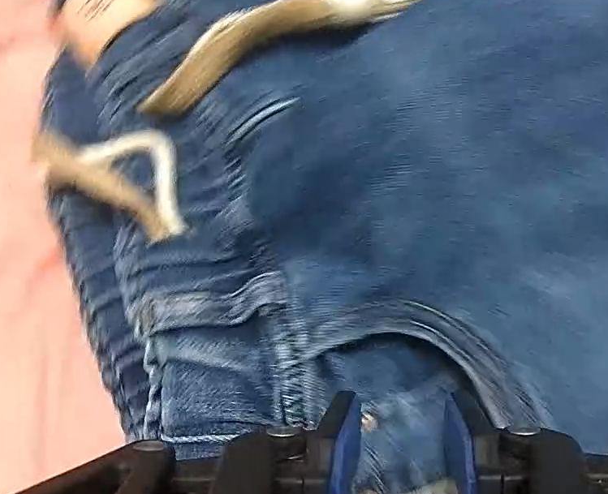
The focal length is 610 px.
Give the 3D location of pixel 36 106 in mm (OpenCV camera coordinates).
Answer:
(-148, -76, 301)

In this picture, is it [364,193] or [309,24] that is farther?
[309,24]

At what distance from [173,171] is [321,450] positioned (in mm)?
141

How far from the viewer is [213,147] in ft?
0.693

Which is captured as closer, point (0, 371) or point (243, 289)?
point (243, 289)

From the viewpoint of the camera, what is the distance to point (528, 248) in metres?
0.160

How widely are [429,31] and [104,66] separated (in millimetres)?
157

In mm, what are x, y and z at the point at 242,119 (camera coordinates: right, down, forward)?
(-22, -44, 207)

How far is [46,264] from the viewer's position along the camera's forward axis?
258 millimetres

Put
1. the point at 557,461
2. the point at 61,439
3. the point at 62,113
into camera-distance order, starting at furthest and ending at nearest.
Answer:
the point at 62,113
the point at 61,439
the point at 557,461

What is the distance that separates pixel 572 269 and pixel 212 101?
0.141m

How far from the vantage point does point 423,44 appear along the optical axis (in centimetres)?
18.6

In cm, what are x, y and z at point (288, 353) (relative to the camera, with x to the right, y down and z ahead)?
(-0.5, 3.1, 17.7)

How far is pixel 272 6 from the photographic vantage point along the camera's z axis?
0.724ft

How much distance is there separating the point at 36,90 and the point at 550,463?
0.317 meters

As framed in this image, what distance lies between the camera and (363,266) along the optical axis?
17.6cm

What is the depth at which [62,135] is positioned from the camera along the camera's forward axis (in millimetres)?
261

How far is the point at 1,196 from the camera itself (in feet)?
0.952

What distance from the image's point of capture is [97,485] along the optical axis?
0.086 meters

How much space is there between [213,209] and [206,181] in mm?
12

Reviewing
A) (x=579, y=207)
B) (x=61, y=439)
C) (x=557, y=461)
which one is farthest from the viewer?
(x=61, y=439)

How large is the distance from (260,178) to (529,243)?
0.087m

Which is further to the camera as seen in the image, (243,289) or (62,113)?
(62,113)
